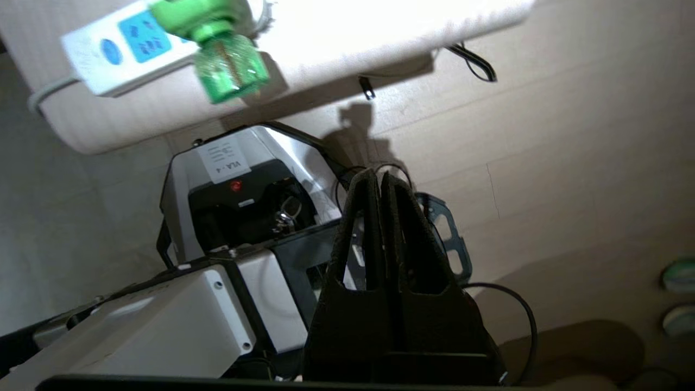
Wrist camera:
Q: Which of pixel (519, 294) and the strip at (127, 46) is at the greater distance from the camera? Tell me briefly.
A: My answer is pixel (519, 294).
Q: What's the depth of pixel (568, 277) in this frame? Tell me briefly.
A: Maybe 121.3 centimetres.
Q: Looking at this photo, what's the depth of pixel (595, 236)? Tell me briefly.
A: Around 116.2 centimetres.
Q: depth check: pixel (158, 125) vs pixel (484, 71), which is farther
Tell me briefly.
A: Pixel (484, 71) is farther.
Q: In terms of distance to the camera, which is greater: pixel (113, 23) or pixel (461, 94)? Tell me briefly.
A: That's pixel (461, 94).
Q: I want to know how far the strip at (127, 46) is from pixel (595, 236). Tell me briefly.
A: ~135.4 centimetres
